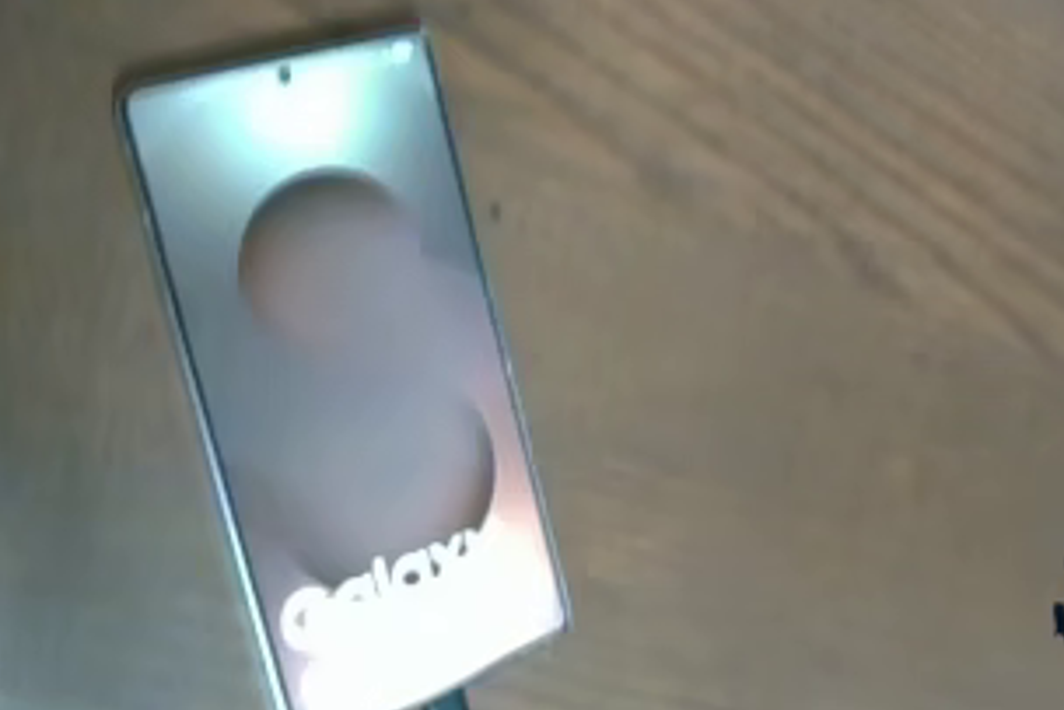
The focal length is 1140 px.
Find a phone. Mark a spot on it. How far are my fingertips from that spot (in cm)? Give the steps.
Where the fingertips would meet: pixel (529, 604), depth ≈ 9.5 cm
Phone: pixel (341, 351), depth ≈ 27.1 cm
Ahead = object depth − fingertip depth = 27.1 − 9.5 = 17.6 cm
Right of the fingertips ≈ -4.6 cm
Down from the fingertips ≈ 0.2 cm
Distance = √(ahead² + right² + down²) = √(17.6² + (-4.6)² + 0.2²) = 18.2 cm
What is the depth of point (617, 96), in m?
0.326
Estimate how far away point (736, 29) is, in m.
0.349
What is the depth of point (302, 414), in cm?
26.6
